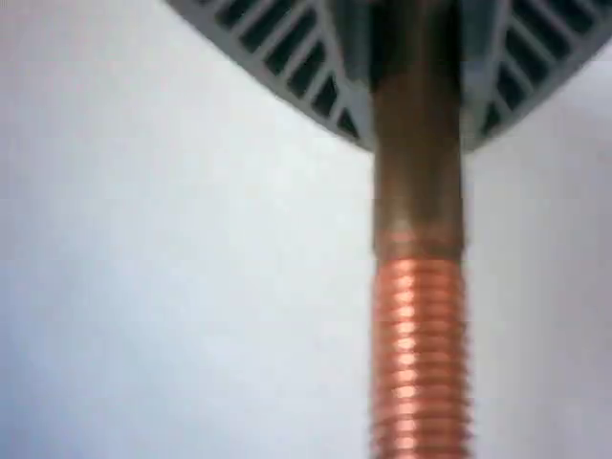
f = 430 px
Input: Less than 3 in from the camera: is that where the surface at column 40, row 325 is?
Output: No.
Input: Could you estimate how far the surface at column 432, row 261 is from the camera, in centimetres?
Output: Roughly 7.2 cm.
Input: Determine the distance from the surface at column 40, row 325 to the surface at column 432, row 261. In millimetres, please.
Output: Roughly 144 mm.
